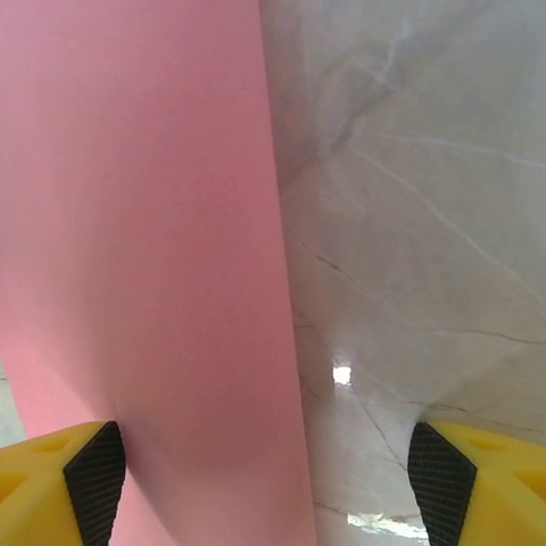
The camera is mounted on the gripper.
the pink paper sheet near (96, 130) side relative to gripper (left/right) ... left
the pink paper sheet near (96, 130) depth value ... 8 centimetres
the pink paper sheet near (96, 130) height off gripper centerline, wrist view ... 6 centimetres up
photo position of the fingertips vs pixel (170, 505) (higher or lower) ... higher
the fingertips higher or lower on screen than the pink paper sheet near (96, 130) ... lower
